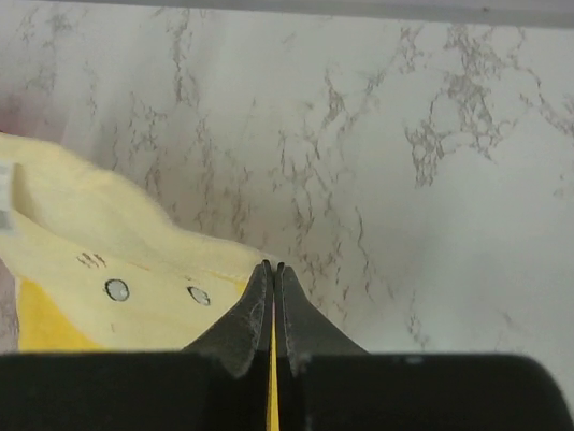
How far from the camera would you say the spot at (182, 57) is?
399 mm

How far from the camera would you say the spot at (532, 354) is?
260 mm

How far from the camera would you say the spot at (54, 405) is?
31 mm

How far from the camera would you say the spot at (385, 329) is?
286 mm

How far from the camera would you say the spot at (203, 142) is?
366 mm

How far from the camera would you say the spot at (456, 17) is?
336 mm

